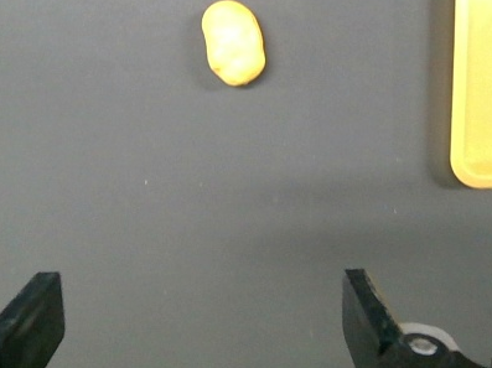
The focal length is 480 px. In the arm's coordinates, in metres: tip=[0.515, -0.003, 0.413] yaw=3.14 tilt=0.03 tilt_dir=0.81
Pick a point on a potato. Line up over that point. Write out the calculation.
Potato: pixel (232, 31)
Going straight down, the gripper lands at: (233, 134)
Error right in the image ≈ 0.002 m
Error up in the image ≈ 0.118 m
Image right, in the arm's axes = (cos(yaw), sin(yaw)) = (cos(3.14), sin(3.14)) = (-1.000, 0.002)
Image up, in the arm's axes = (-sin(yaw), cos(yaw)) = (-0.002, -1.000)
Move = error right × image right + error up × image up = 0.002 × (-1.000, 0.002) + 0.118 × (-0.002, -1.000) = (-0.002, -0.118) m
Target = tip + move = (0.515, -0.003) + (-0.002, -0.118) = (0.513, -0.121) m
Distance to move = √((-0.002)² + (-0.118)²) = 0.118 m
Lined up to begin with (within 0.02 m)? 0.118 ≥ 0.02, so no
